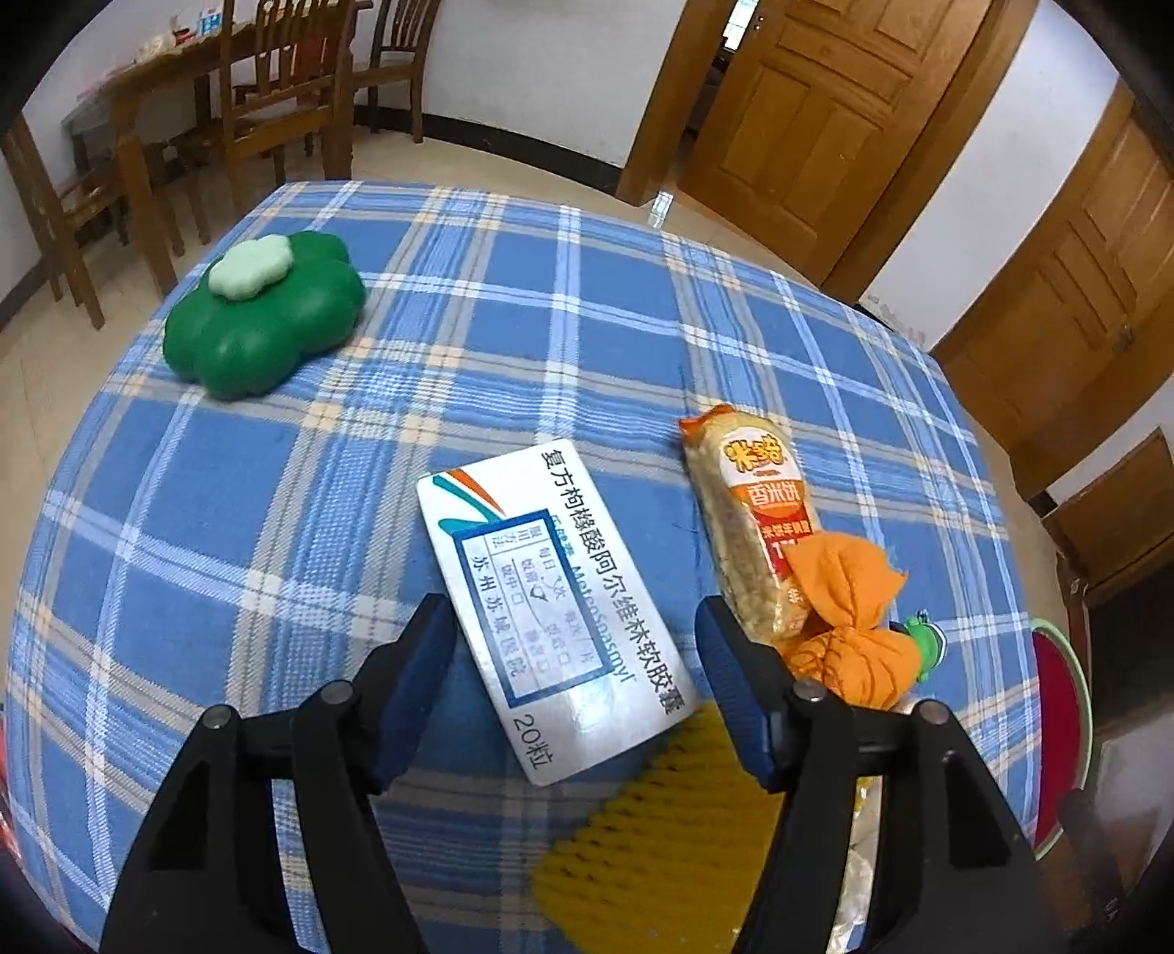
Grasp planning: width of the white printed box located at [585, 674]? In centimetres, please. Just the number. 5.1
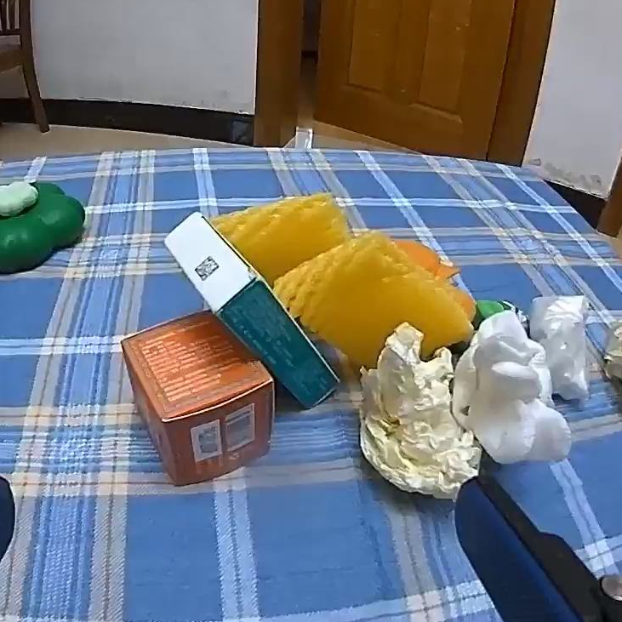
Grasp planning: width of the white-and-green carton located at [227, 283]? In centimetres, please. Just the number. 1.9
